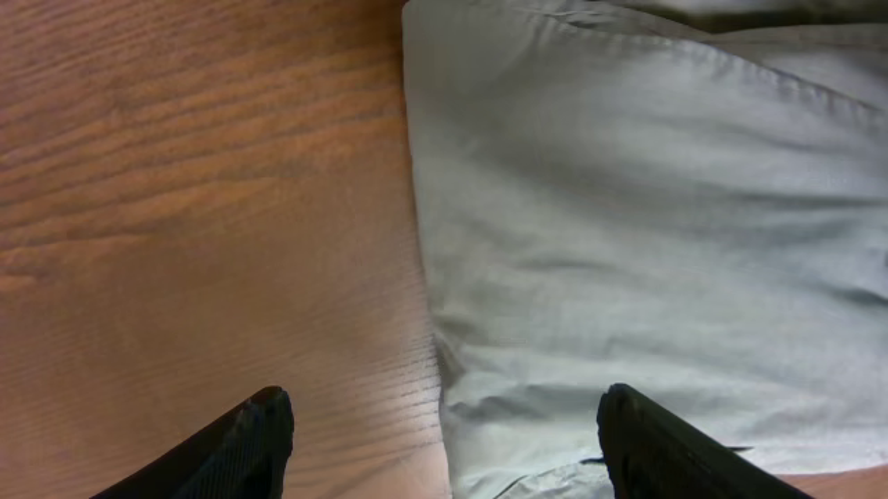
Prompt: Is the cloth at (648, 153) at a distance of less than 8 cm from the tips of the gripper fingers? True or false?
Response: false

